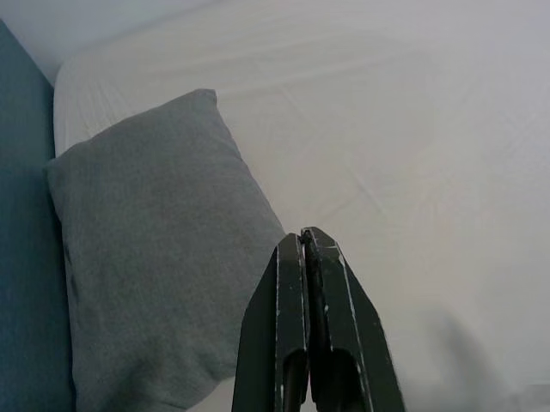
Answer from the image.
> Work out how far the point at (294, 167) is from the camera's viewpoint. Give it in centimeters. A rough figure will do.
50
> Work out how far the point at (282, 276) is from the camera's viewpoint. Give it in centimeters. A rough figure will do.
8
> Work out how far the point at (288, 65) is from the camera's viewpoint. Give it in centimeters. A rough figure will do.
64
